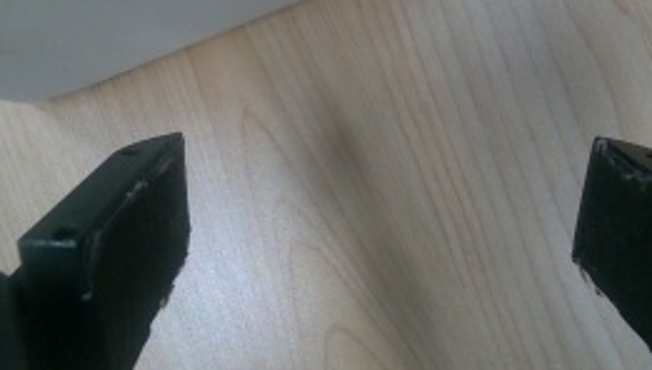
How far back from the lens is point 211,68?
A. 8.6 centimetres B. 17.9 centimetres
B
Using depth, how far is point 166,28 from point 398,128?
A. 7.8 centimetres B. 12.5 centimetres C. 19.9 centimetres D. 4.9 centimetres
A
Let me know the depth of point 618,3.
A. 9.2 centimetres B. 17.4 centimetres
B
What's the spatial distance between point 253,266 and point 211,68?
A. 6.7 centimetres B. 3.1 centimetres
A
